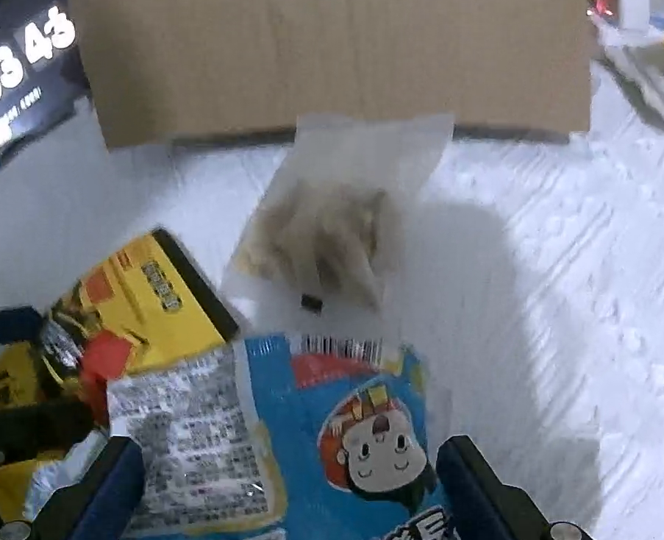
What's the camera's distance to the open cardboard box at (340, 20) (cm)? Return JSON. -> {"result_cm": 18.5}
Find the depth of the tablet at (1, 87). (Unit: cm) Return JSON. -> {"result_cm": 35.6}
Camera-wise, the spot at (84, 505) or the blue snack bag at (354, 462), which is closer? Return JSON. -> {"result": "spot at (84, 505)"}
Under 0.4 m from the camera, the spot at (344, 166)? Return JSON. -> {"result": true}
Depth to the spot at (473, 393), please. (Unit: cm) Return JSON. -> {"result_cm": 13.7}
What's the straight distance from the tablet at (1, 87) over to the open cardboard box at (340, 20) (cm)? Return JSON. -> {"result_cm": 39.5}
